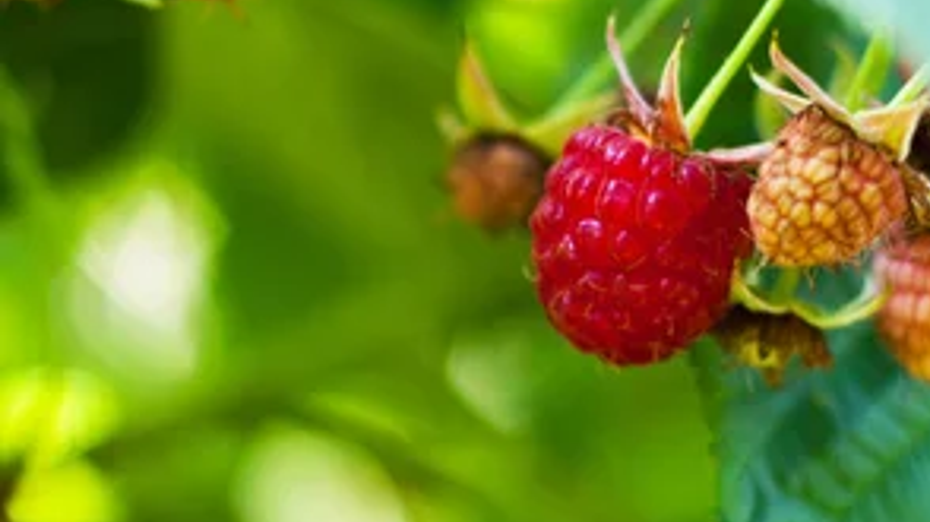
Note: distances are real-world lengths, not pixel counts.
Point (722, 194) and point (770, 463) sit about 3 cm from each other.
Point (918, 298) and the raspberry cluster located at (767, 207) sit about 3 cm from each other.
Relative to the camera, the red ripe raspberry located at (637, 245) sits at a depth of 27 cm.
The camera sees the raspberry cluster located at (767, 207) at a depth of 26 cm.
